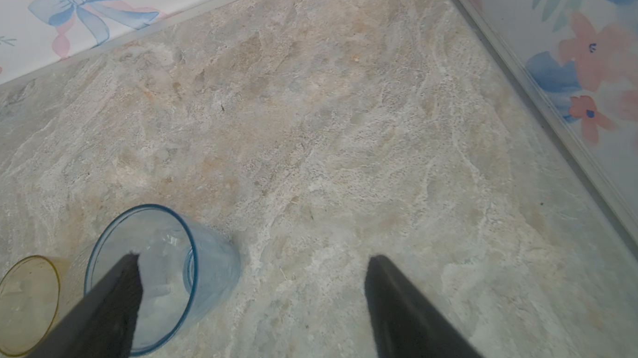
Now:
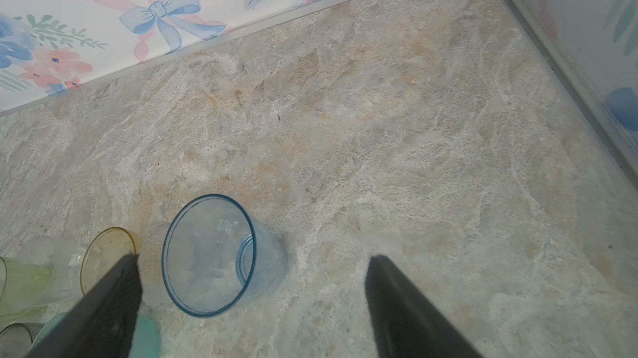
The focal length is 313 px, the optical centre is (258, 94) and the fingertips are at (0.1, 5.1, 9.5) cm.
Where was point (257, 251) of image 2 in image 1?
[200, 263]
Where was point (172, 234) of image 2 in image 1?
[97, 258]
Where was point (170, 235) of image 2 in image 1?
[94, 261]
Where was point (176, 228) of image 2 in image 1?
[101, 250]
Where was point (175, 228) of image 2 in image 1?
[100, 250]
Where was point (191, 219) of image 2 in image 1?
[126, 235]
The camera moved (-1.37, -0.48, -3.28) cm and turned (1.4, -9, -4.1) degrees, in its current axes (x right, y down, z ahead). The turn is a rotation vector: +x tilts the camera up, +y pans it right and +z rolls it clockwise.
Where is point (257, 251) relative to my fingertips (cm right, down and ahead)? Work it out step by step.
Match in image 1: (200, 263)
Lens distortion: small
Without the rotation = (200, 263) rotated by (-1.4, 9, 4.1) degrees = (237, 267)
Parallax in x = 237 - 257 = -20 px
Pixels from centre = 237 - 258 = -21 px
Depth = (focal length · move right - pixels from centre · move ahead) / parallax = (313 · (-1.37) - (-21) · (-3.28)) / (-20) = (-428.81 - 68.88) / (-20) = -497.69 / (-20) = 24.9 cm
Right of the camera ≈ 0.0 cm
Down from the camera ≈ 11.7 cm
From the fingertips = (right, down, depth) - fingertips = (0.0, 11.7, 24.9) - (0.1, 5.1, 9.5) = (-0.1, 6.6, 15.4) cm
Between the fingers? no
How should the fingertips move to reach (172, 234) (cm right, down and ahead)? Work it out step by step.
Match in image 1: (97, 258)
Lens distortion: small
Without the rotation = (97, 258) rotated by (-1.4, 9, 4.1) degrees = (143, 247)
Parallax in x = 143 - 172 = -29 px
Pixels from centre = 143 - 258 = -115 px
Depth = (focal length · move right - pixels from centre · move ahead) / parallax = (313 · (-1.37) - (-115) · (-3.28)) / (-29) = (-428.81 - 377.2) / (-29) = -806.01 / (-29) = 27.8 cm
Right of the camera ≈ -7.6 cm
Down from the camera ≈ 11.6 cm
From the fingertips = (right, down, depth) - fingertips = (-7.6, 11.6, 27.8) - (0.1, 5.1, 9.5) = (-7.7, 6.5, 18.3) cm
Between the fingers? no
